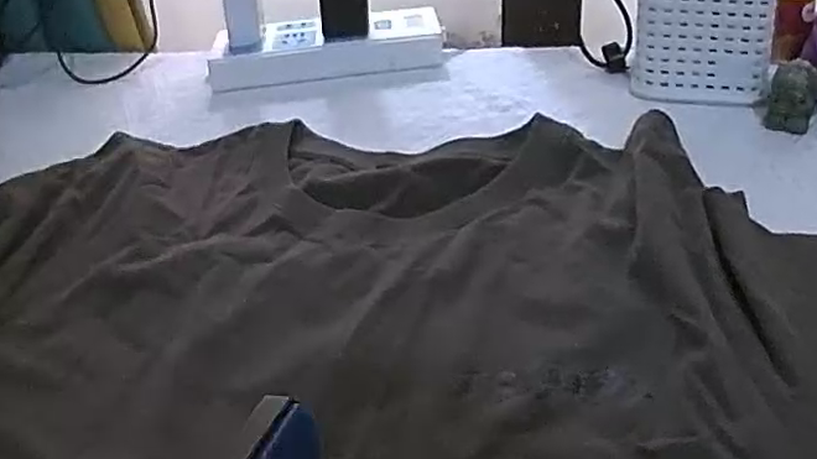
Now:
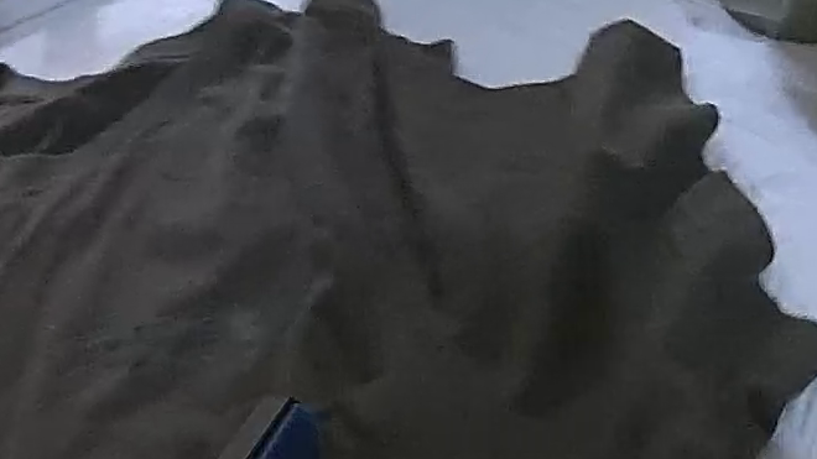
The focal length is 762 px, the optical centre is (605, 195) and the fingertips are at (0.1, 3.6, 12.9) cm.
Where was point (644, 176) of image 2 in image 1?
out of view
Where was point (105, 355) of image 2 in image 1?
[501, 386]
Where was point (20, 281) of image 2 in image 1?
[392, 318]
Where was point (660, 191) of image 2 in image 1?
out of view
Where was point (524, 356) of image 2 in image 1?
out of view
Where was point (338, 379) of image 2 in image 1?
[714, 417]
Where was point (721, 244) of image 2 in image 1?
out of view
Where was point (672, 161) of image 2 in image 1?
out of view
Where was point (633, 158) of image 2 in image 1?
out of view
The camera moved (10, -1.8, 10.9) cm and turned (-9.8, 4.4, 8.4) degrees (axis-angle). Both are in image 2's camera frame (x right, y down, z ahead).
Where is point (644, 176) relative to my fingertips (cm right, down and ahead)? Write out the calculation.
In image 1: out of view, so can't triangulate
Depth by eye: about 23.0 cm
Right of the camera = (x - centre x) * depth / focal length = (644 - 605) * 23.0 / 762 = 1.2 cm
Down from the camera = (y - centre y) * depth / focal length = (176 - 195) * 23.0 / 762 = -0.6 cm
From the fingertips = (right, down, depth) - fingertips = (1.2, -0.6, 23.0) - (0.1, 3.6, 12.9) = (1.1, -4.2, 10.1) cm
Is that point where the fingertips would close? no
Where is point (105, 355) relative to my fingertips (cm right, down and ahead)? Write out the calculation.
In image 1: (501, 386)
Lens distortion: too large to triangulate
Depth by eye: about 19.9 cm
Right of the camera: about -15.8 cm
Down from the camera: about 5.1 cm
From the fingertips = (right, down, depth) - fingertips = (-15.8, 5.1, 19.9) - (0.1, 3.6, 12.9) = (-15.9, 1.5, 7.0) cm
Is that point where the fingertips would close? no
